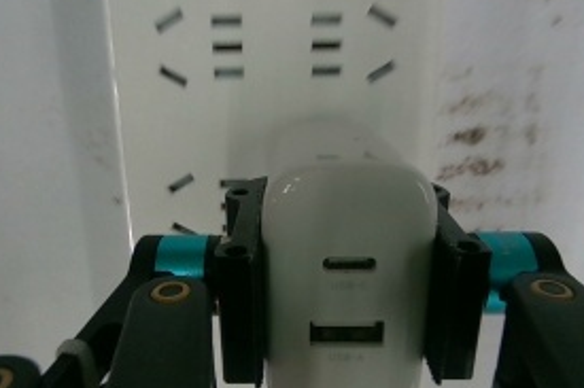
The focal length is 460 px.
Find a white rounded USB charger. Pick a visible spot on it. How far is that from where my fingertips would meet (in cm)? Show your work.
Where the fingertips would meet: pixel (320, 215), depth ≈ 11.2 cm
White rounded USB charger: pixel (342, 285), depth ≈ 8.3 cm
Ahead = object depth - fingertip depth = 8.3 - 11.2 = -2.9 cm
Right of the fingertips ≈ 0.2 cm
Down from the fingertips ≈ 1.1 cm
Straight-line distance = sqrt(ahead^2 + right^2 + down^2) = sqrt((-2.9)^2 + 0.2^2 + 1.1^2) = 3.1 cm
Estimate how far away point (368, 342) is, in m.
0.086
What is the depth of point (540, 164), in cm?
15.7
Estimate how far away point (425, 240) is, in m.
0.081
